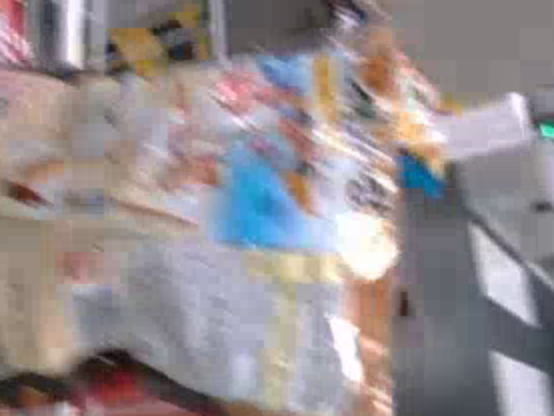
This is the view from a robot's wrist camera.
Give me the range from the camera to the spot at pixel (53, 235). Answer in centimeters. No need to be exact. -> approximately 27 cm
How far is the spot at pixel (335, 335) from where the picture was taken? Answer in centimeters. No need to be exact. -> approximately 28 cm
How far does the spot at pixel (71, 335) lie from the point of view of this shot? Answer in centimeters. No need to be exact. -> approximately 28 cm
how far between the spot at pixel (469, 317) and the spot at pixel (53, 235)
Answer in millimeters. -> approximately 5367 mm
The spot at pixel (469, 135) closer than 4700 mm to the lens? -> yes
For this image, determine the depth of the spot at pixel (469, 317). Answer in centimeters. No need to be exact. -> approximately 543 cm
